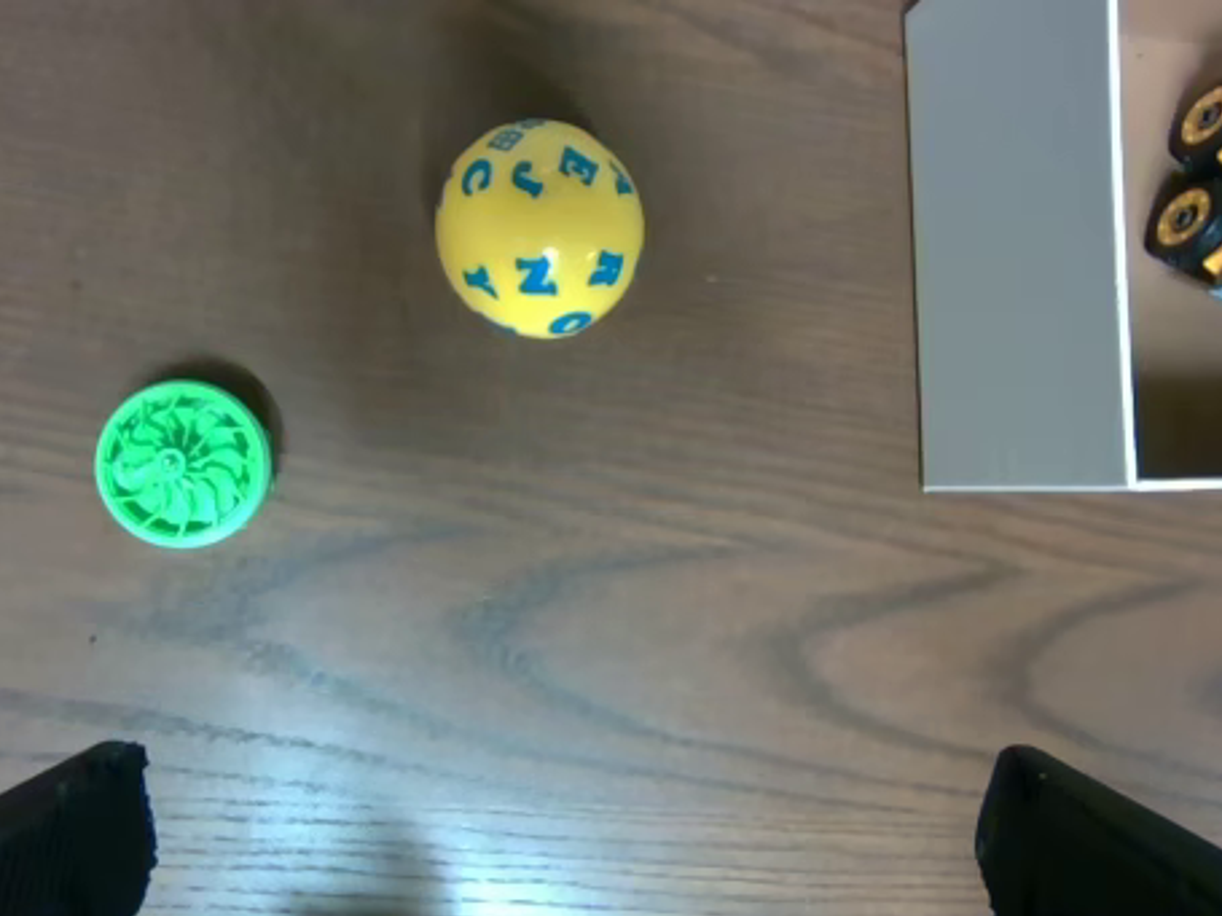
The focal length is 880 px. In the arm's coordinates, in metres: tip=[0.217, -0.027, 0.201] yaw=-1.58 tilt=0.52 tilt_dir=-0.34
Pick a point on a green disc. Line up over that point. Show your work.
Green disc: pixel (181, 455)
Spot straight below the gripper: (440, 601)
Gap right in the image ~ -0.080 m
Gap up in the image ~ 0.047 m
Image right, in the arm's axes = (cos(yaw), sin(yaw)) = (cos(-1.58), sin(-1.58)) = (-0.009, -1.000)
Image up, in the arm's axes = (-sin(yaw), cos(yaw)) = (1.000, -0.009)
Move = gap right * image right + gap up * image up = -0.080 * (-0.009, -1.000) + 0.047 * (1.000, -0.009) = (0.048, 0.080) m
New position = tip + move = (0.217, -0.027) + (0.048, 0.080) = (0.265, 0.053) m
Distance to move = sqrt(0.048**2 + 0.080**2) = 0.093 m
Lined up before moving (within 0.02 m)? 0.093 >= 0.02, so no
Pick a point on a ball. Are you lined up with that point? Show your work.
Ball: pixel (538, 216)
Spot straight below the gripper: (440, 601)
Gap right in the image ~ 0.022 m
Gap up in the image ~ 0.115 m
Image right, in the arm's axes = (cos(yaw), sin(yaw)) = (cos(-1.58), sin(-1.58)) = (-0.009, -1.000)
Image up, in the arm's axes = (-sin(yaw), cos(yaw)) = (1.000, -0.009)
Move = gap right * image right + gap up * image up = 0.022 * (-0.009, -1.000) + 0.115 * (1.000, -0.009) = (0.115, -0.023) m
New position = tip + move = (0.217, -0.027) + (0.115, -0.023) = (0.332, -0.050) m
Distance to move = sqrt(0.115**2 + (-0.023)**2) = 0.117 m
Lined up (within 0.02 m)? 0.117 >= 0.02, so no
